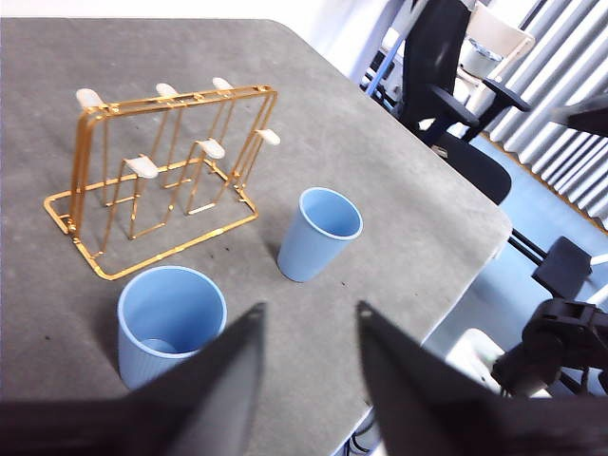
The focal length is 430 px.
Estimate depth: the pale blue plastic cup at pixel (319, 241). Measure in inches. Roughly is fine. Approximately 19 inches.
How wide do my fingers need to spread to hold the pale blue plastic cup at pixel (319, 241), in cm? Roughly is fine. My estimate is 7 centimeters.
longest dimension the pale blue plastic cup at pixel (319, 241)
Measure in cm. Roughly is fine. Around 12 centimeters, longest side.
